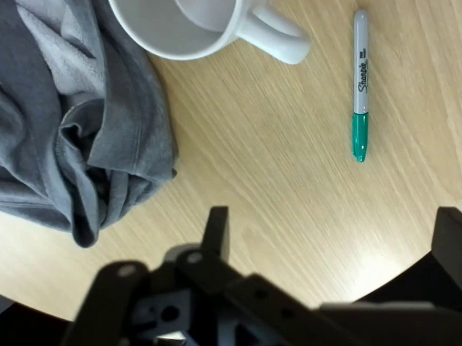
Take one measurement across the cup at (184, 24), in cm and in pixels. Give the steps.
Real size: about 12.0 cm
Endpoints: (119, 22), (301, 28)
Size in pixels = sqrt((301 - 119)^2 + (28 - 22)^2) = 182 px
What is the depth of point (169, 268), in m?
0.115
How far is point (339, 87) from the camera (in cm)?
34.1
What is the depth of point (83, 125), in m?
0.331
